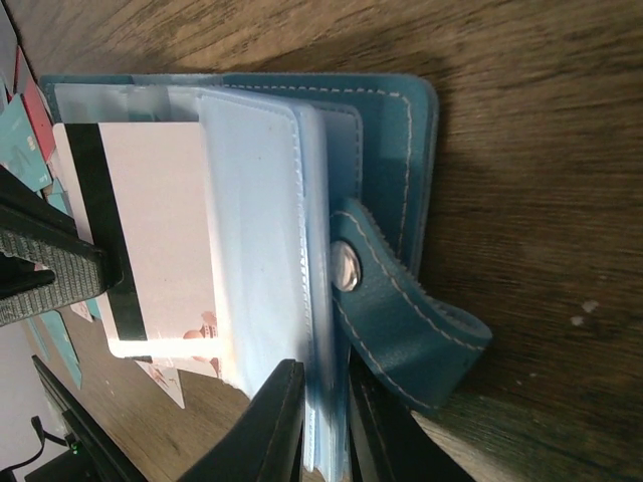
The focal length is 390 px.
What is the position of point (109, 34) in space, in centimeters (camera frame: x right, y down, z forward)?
(-7.4, -7.3, 13.7)

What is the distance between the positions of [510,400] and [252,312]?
0.213 feet

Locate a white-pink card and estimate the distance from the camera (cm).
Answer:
(161,221), 11.9 cm

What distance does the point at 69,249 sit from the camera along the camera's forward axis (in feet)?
0.406

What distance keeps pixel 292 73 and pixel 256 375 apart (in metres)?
0.083

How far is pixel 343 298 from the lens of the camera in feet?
0.253

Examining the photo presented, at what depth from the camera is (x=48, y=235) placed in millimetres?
123

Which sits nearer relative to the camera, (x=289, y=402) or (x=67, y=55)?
(x=289, y=402)

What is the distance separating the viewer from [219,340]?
0.424ft

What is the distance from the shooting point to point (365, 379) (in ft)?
0.261

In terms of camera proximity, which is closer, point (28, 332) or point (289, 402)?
point (289, 402)

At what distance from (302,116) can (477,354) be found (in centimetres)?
5.1

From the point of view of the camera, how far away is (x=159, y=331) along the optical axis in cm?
13.7

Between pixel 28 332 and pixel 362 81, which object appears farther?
pixel 28 332

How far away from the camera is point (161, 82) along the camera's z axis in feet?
0.384

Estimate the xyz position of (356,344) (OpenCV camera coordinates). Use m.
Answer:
(0.007, 0.021, 0.078)

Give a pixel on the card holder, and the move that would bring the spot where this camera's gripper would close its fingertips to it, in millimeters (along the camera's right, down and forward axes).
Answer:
(402,141), offset (13, -52, -26)

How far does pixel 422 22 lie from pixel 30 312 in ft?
0.483

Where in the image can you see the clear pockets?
(261, 231)

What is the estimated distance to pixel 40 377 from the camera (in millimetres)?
673
